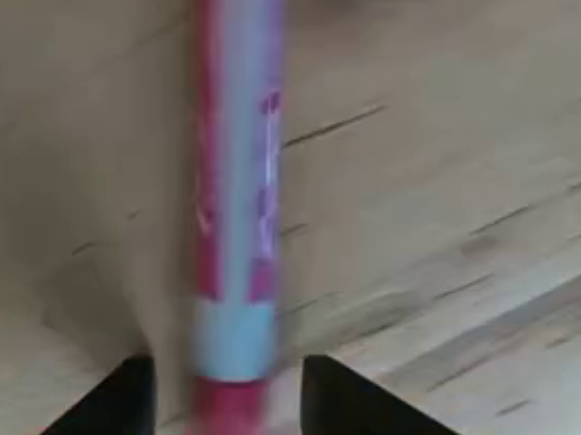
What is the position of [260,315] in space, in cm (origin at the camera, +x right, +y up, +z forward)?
(-0.5, -1.6, 10.9)

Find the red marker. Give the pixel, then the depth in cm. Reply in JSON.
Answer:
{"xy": [235, 161], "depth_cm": 10.0}

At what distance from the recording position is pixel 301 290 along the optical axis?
0.116 metres

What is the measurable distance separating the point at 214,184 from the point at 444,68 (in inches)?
1.60

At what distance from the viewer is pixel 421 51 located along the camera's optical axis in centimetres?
11.1

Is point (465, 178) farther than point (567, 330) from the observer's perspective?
No

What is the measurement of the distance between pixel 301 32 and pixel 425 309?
0.178ft

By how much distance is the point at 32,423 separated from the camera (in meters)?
0.105

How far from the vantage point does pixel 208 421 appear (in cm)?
11.5

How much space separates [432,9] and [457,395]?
7.1 centimetres

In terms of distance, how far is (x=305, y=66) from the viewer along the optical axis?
0.342ft

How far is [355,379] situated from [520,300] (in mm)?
51

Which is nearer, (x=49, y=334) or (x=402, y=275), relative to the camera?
(x=49, y=334)

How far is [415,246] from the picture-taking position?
0.122m

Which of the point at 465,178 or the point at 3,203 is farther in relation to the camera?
the point at 465,178

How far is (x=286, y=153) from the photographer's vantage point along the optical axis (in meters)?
0.107

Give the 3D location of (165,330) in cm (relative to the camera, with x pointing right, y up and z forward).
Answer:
(-2.0, -1.8, 10.9)

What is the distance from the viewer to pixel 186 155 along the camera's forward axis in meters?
0.101
